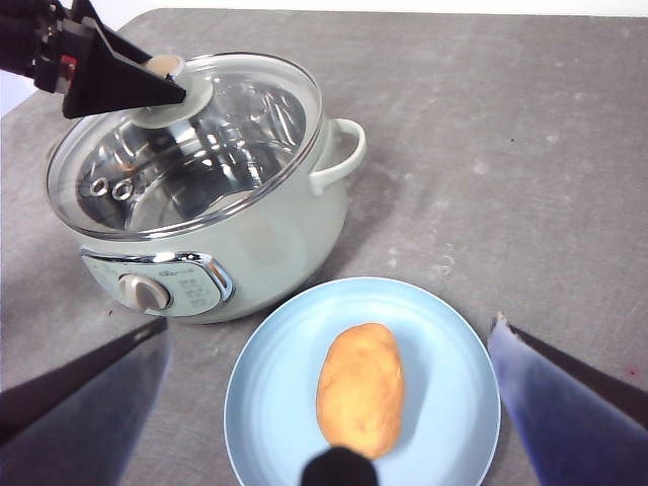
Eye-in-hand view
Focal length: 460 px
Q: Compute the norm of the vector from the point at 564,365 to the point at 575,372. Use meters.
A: The straight-line distance between the point at 564,365 and the point at 575,372 is 0.004 m.
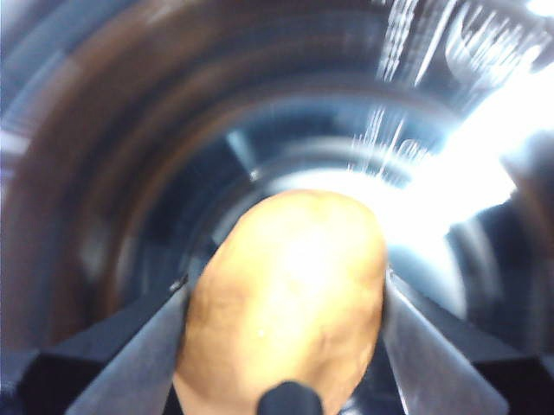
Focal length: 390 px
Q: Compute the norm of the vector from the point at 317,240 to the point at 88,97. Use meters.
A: The straight-line distance between the point at 317,240 and the point at 88,97 is 0.092 m.
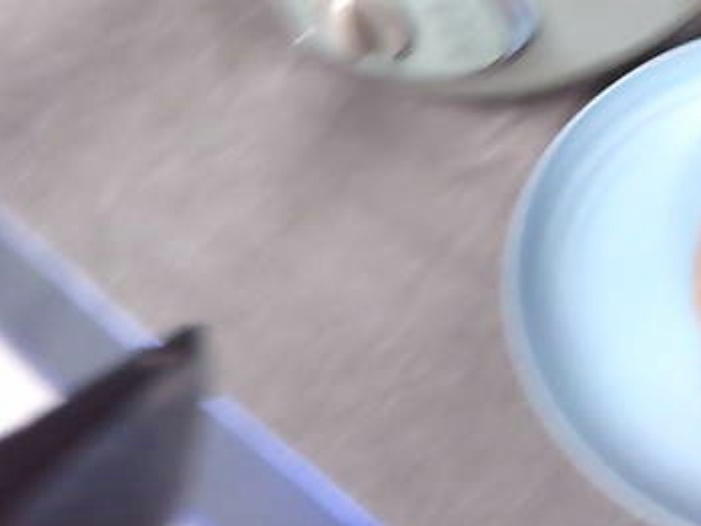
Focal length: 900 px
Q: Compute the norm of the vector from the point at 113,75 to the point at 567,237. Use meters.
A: The straight-line distance between the point at 113,75 and the point at 567,237 is 0.296 m.
